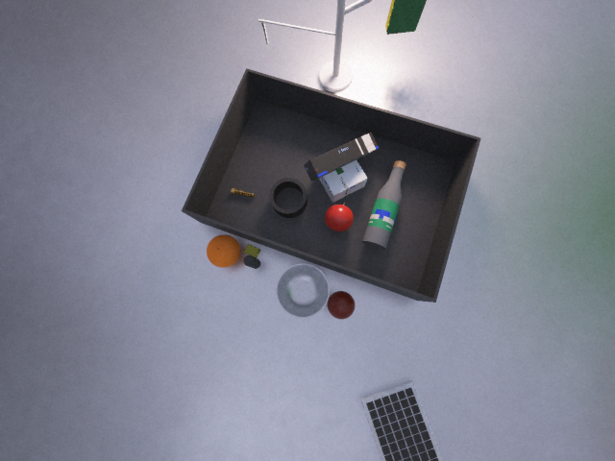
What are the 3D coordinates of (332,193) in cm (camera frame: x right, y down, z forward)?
(6.2, -9.3, 75.3)

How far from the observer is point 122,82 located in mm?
909

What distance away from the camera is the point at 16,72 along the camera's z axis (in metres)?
0.930

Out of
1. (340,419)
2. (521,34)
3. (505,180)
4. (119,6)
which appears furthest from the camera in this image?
(119,6)

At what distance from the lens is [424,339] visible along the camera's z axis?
0.731 m

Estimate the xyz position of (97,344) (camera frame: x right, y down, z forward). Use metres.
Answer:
(-0.530, 0.287, 0.756)

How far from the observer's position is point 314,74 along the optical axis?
2.921 feet

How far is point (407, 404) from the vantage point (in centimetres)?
68.8

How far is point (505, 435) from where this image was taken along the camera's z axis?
0.683m

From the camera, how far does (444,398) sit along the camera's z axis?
2.307 ft

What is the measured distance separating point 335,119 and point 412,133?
210 mm

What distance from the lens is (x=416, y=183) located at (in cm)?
80.8

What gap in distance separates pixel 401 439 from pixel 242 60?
3.586 ft

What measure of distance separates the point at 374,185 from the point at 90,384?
0.875 meters

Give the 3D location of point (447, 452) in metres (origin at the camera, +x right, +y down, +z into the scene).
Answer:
(0.318, 0.505, 0.680)

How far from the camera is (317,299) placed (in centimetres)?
74.9

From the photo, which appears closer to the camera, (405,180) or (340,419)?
(340,419)

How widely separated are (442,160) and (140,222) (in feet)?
2.758

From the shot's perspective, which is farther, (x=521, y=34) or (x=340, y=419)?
(x=521, y=34)

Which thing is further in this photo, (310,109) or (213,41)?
(213,41)

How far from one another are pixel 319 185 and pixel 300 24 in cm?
53.2

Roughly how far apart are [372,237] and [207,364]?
51.1cm

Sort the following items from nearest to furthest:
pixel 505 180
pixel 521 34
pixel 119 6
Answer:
pixel 505 180 < pixel 521 34 < pixel 119 6
